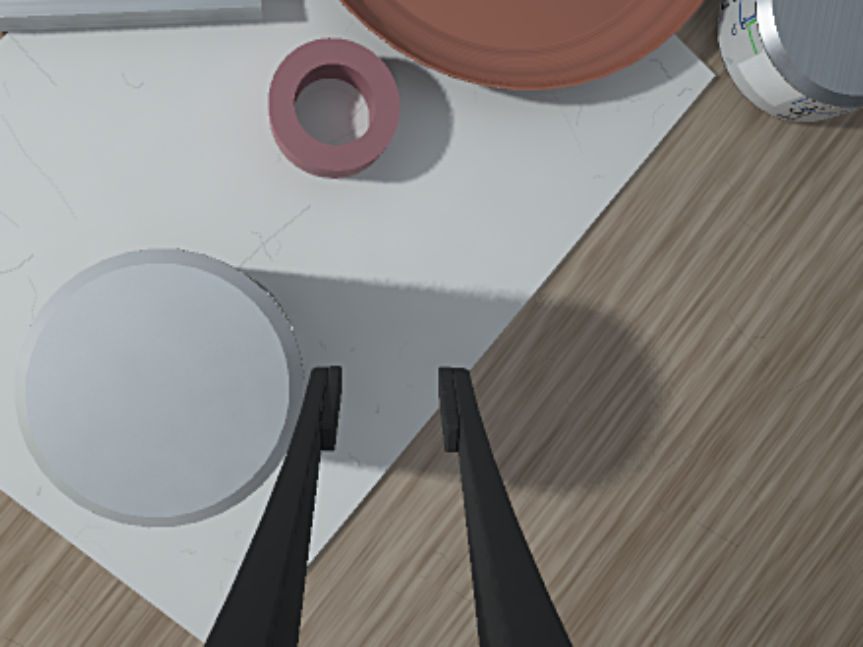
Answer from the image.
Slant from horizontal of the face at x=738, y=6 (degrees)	90 degrees
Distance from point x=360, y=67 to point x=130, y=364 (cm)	15.7 centimeters
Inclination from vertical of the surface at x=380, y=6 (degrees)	67 degrees
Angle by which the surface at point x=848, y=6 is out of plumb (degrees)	90 degrees
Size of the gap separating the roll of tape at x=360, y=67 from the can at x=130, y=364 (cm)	4.9 centimeters
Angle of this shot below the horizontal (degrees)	77 degrees
